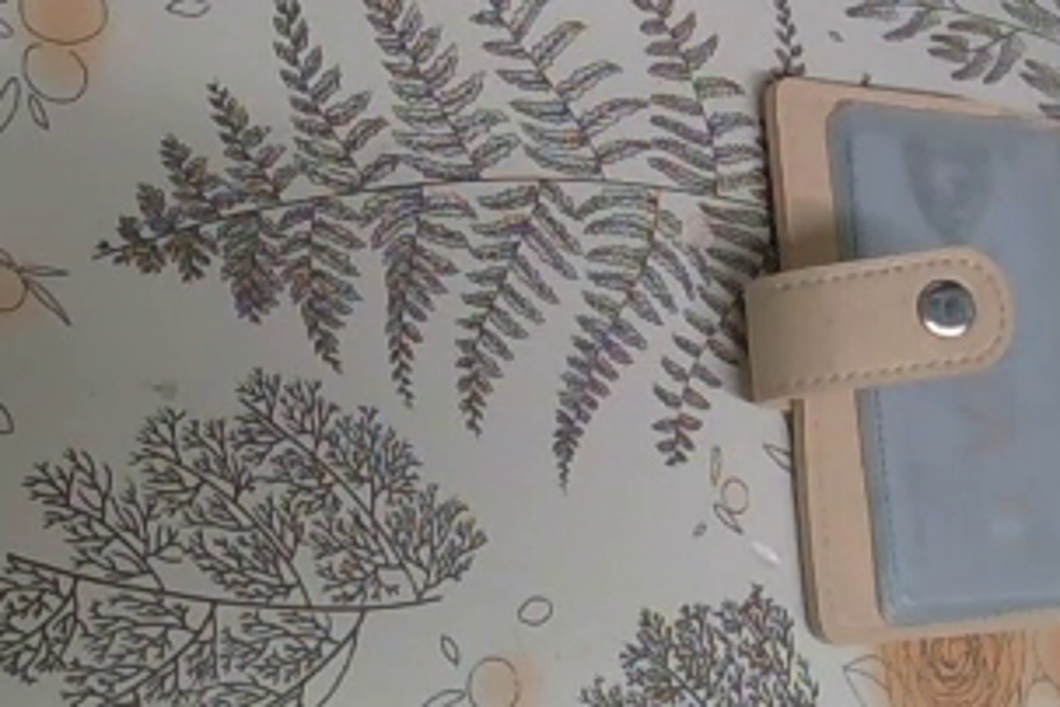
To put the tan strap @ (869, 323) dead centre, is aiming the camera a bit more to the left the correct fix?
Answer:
No.
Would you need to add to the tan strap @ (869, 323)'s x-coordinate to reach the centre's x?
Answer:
No.
